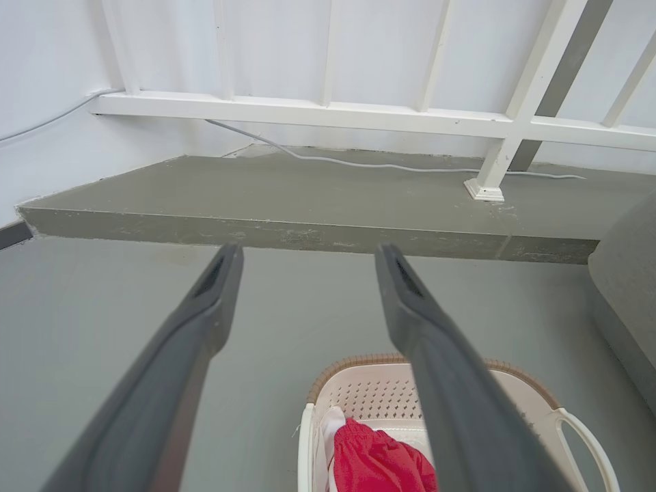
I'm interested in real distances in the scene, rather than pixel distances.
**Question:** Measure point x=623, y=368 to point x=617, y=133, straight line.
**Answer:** Approx. 0.466 m

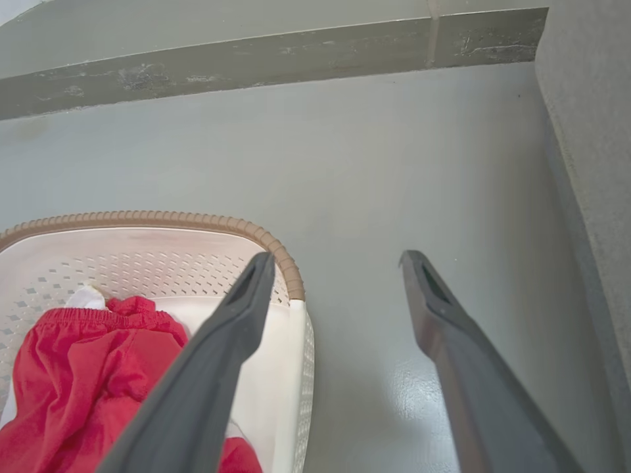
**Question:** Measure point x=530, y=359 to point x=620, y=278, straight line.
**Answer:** Approx. 0.125 m

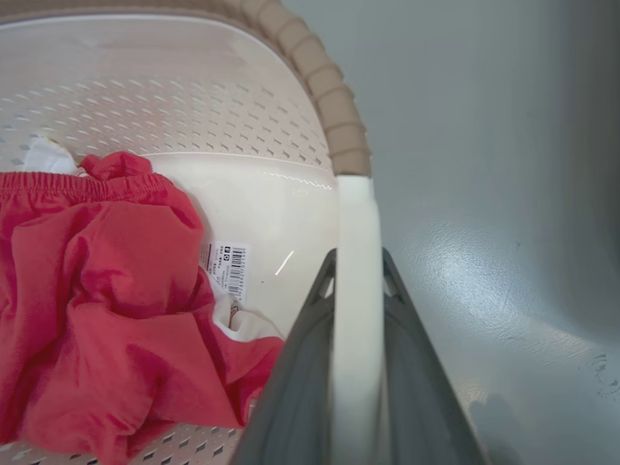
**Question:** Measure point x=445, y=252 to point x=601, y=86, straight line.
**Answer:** Approx. 0.255 m

